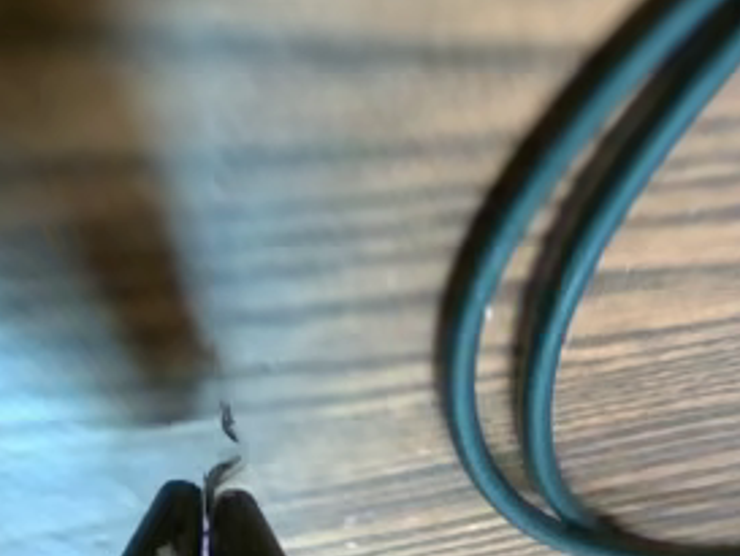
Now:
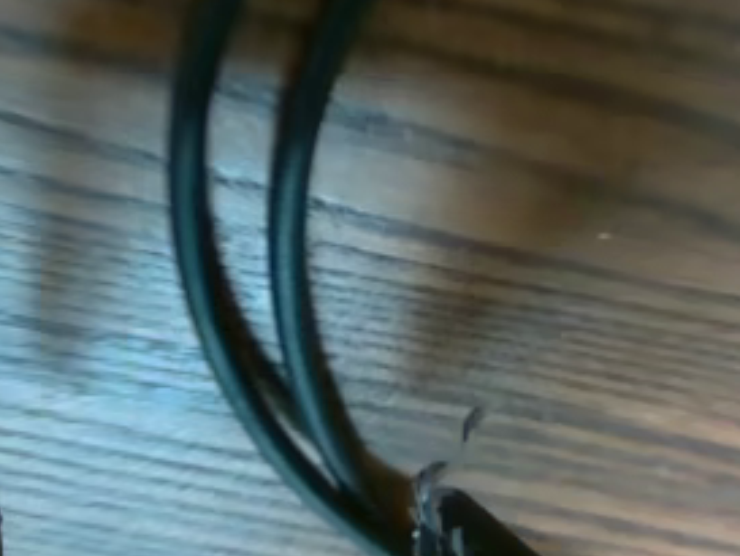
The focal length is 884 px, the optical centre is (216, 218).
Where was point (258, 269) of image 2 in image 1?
[495, 400]
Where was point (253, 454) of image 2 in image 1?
[483, 515]
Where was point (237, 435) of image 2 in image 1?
[472, 508]
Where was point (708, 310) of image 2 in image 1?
out of view
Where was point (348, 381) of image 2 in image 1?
[560, 446]
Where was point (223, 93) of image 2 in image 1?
[474, 298]
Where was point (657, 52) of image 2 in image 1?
out of view
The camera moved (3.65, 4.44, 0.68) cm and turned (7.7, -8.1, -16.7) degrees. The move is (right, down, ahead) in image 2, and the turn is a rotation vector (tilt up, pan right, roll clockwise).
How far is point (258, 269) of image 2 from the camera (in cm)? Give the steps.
Same point in image 1: (495, 400)
Lens distortion: small
Without the rotation = (495, 400) rotated by (-7.7, 8.1, 16.7) degrees = (564, 641)
Disparity in y = 641 - 269 = 372 px
Pixels from centre = 641 - 218 = 423 px
Depth = (focal length * move down - pixels from centre * move ahead) / disparity = (884 * 4.44 - 423 * 0.68) / 372 = (3924.96 - 287.64) / 372 = 3637.32 / 372 = 9.8 cm
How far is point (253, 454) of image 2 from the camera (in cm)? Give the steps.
Same point in image 1: (483, 515)
Lens distortion: small
Without the rotation = (483, 515) rotated by (-7.7, 8.1, 16.7) degrees = (518, 765)
Disparity in y = 765 - 454 = 311 px
Pixels from centre = 765 - 218 = 547 px
Depth = (focal length * move down - pixels from centre * move ahead) / disparity = (884 * 4.44 - 547 * 0.68) / 311 = (3924.96 - 371.96) / 311 = 3553 / 311 = 11.4 cm
